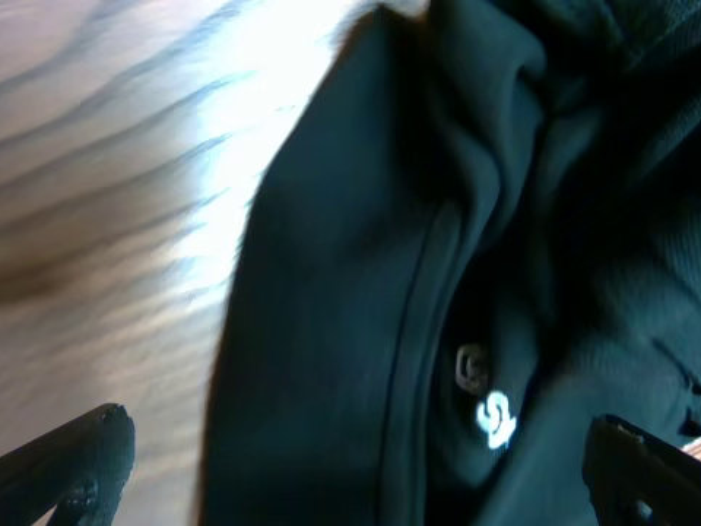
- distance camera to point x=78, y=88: 12.2 centimeters
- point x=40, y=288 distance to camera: 12.5 centimeters
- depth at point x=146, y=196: 13.1 centimeters
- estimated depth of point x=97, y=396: 13.3 centimeters
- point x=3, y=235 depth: 12.0 centimeters
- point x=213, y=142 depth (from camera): 13.5 centimeters
